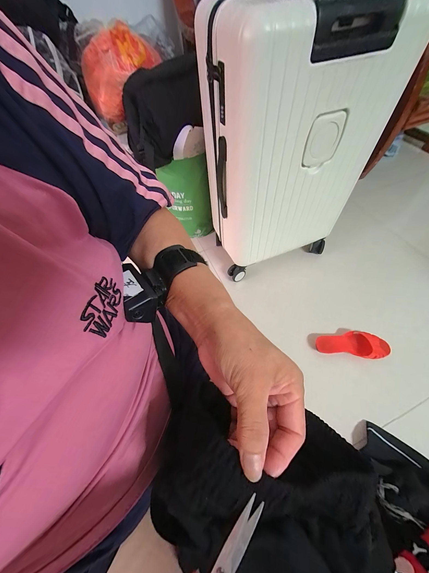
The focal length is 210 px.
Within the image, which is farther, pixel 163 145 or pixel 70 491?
pixel 163 145

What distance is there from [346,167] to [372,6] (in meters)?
0.279

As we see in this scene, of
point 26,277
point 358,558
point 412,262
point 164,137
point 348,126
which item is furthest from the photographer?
point 412,262

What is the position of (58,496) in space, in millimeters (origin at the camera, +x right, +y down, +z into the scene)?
(-113, 153, 154)

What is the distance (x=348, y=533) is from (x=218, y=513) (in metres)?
0.117

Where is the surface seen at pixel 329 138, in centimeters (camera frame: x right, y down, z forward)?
(26.4, -33.4, 48.2)

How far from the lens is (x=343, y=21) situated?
0.373 meters

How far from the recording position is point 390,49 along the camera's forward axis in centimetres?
40.2

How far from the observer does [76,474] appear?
160mm

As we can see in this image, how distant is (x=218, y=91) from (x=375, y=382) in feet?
2.679

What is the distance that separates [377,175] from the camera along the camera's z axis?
1253 mm

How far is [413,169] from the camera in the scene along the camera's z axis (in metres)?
1.189

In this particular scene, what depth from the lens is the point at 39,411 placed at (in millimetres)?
142

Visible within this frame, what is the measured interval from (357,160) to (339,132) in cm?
14.4

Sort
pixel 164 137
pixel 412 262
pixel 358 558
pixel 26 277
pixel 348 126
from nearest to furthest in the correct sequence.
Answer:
pixel 26 277, pixel 358 558, pixel 348 126, pixel 164 137, pixel 412 262

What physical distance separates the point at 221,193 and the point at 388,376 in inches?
28.09

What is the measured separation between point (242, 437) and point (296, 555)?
0.353 feet

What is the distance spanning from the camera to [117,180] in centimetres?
19.8

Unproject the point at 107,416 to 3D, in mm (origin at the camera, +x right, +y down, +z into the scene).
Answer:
(-88, 108, 176)

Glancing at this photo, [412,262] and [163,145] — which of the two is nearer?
[163,145]

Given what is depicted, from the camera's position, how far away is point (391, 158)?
4.125 feet

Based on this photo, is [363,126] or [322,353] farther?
[322,353]

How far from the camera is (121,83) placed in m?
0.665
